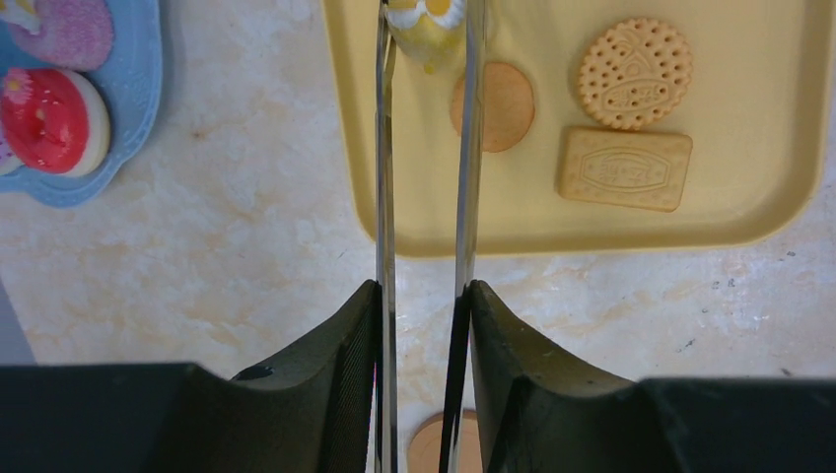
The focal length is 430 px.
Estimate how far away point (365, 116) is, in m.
0.239
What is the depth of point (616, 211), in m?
0.217
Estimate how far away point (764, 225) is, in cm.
19.8
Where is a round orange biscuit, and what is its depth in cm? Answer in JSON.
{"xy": [637, 68], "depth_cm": 19.0}
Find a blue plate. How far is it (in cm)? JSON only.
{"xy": [126, 79], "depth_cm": 27.1}
